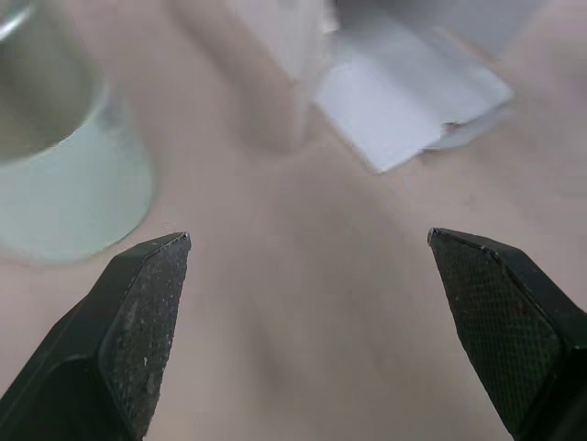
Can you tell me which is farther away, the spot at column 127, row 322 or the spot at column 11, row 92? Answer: the spot at column 11, row 92
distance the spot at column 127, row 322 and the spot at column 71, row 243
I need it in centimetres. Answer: 11.2 cm
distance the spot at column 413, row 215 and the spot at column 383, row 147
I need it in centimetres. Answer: 4.8 cm
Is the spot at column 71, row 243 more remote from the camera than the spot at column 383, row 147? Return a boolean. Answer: false
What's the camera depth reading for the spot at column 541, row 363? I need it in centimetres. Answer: 6.1 cm
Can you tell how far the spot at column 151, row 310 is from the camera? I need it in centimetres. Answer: 7.3 cm
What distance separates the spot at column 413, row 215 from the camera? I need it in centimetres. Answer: 20.5 cm
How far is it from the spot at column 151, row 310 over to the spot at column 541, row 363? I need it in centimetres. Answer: 7.3 cm
